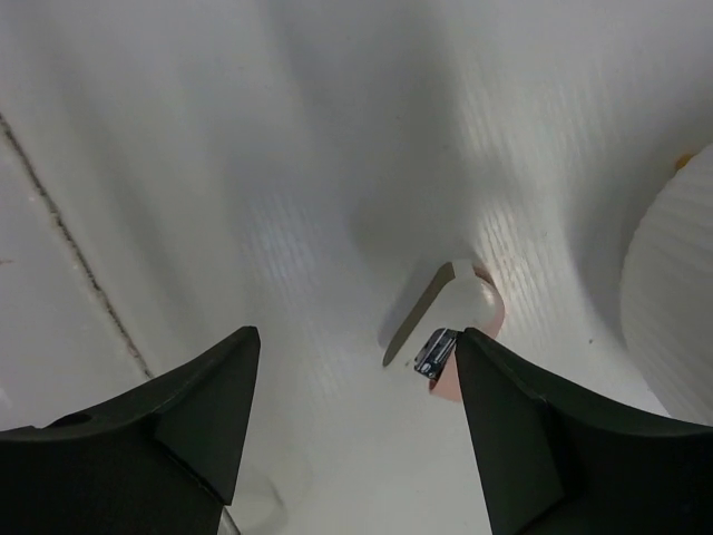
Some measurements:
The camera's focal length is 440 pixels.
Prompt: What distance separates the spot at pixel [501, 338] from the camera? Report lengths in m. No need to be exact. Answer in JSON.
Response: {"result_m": 0.22}

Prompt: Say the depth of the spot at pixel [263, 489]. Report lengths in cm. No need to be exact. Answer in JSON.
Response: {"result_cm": 27}

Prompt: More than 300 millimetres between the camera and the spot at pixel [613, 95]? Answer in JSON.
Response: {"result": false}

